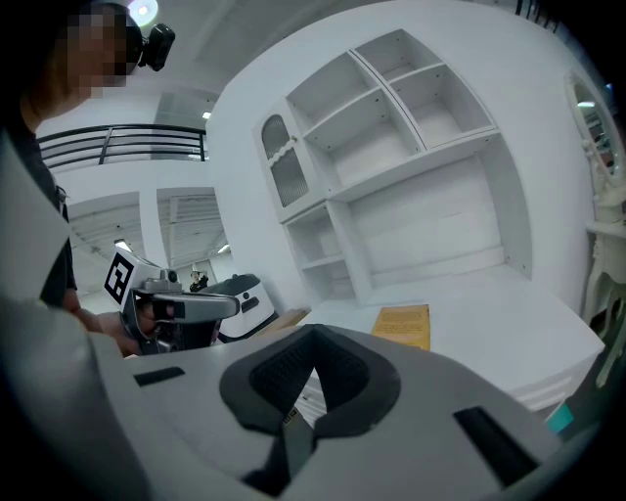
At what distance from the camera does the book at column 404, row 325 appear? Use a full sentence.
The camera sees the book at column 404, row 325 at a depth of 0.36 m.
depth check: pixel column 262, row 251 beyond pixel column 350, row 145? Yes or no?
Yes
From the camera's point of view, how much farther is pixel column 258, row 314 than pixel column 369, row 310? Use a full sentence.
Relative to pixel column 369, row 310, pixel column 258, row 314 is further back by 0.52 m.
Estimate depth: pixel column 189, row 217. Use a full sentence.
From where the picture was taken, pixel column 189, row 217 is about 2.53 m away.
